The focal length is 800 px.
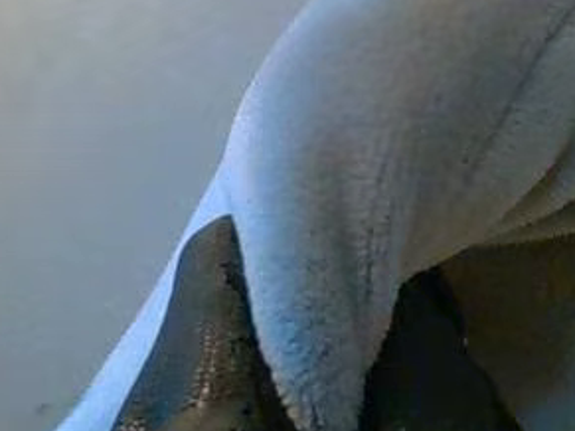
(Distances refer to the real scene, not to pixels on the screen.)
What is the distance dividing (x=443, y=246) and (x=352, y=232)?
0.012m

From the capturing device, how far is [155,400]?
2.45 inches

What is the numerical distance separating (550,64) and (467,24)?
0.41 inches

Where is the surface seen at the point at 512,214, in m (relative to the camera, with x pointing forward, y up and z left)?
(0.085, 0.000, -0.023)

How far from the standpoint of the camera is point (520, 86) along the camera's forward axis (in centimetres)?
8.1

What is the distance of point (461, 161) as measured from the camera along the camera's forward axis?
0.077 metres

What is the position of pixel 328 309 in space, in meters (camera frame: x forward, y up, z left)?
(0.065, -0.008, -0.003)

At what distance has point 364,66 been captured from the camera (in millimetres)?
73

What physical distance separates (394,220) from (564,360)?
40 mm

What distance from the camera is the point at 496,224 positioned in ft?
0.275

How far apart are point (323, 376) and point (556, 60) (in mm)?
42

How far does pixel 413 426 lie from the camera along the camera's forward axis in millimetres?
61

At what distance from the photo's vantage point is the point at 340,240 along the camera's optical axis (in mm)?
67

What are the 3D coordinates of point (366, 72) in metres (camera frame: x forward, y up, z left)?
(0.073, 0.013, -0.007)

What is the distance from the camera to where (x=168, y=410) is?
61mm

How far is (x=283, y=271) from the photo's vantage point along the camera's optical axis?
0.066m
